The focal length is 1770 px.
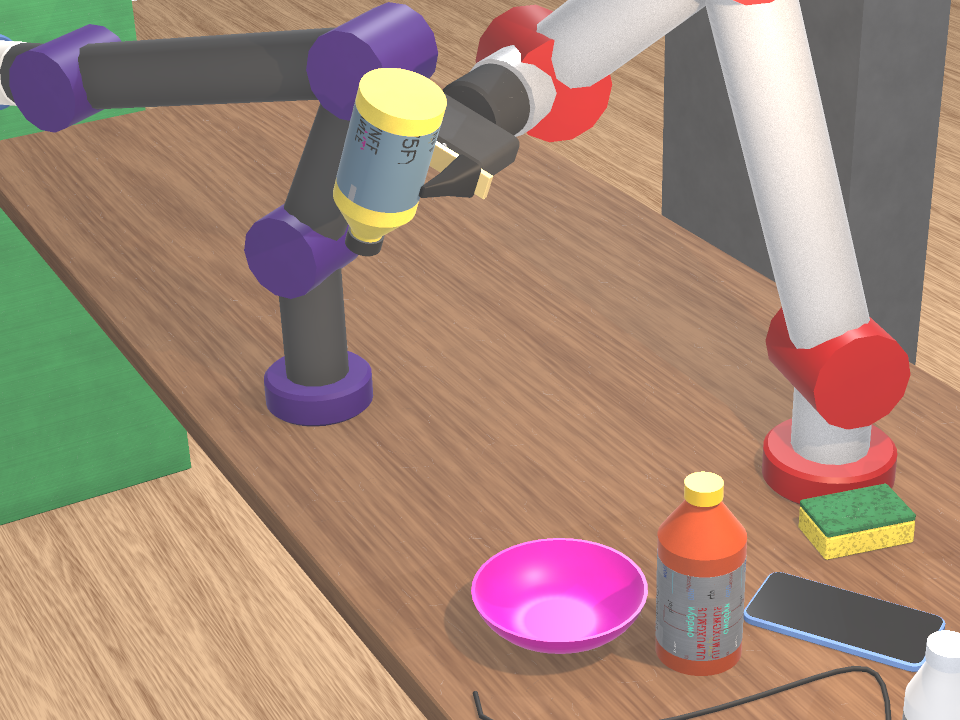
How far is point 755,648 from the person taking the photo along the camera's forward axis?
4.679 ft

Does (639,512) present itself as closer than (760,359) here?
Yes

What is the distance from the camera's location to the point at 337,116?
157.7 cm

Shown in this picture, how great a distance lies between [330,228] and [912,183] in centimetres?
128.5

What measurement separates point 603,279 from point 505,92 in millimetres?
605

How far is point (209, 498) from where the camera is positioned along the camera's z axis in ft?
10.09

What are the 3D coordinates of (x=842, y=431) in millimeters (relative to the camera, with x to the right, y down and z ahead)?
(325, 64, 1584)

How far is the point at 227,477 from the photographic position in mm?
1728

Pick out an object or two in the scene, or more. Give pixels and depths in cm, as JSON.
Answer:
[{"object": "bottle", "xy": [700, 581], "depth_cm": 135.4}, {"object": "phone", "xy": [843, 620], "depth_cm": 144.2}]

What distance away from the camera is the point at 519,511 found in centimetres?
161.4

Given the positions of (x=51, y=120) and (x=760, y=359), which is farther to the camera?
(x=760, y=359)

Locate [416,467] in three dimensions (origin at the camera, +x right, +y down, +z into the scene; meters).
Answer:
(-0.061, 0.103, 1.686)

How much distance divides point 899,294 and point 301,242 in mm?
1370

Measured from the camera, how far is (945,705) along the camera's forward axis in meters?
1.19

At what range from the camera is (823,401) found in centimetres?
154.3

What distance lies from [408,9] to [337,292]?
0.29 metres

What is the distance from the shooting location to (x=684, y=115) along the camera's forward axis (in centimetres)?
294.7

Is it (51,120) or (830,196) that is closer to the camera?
(830,196)
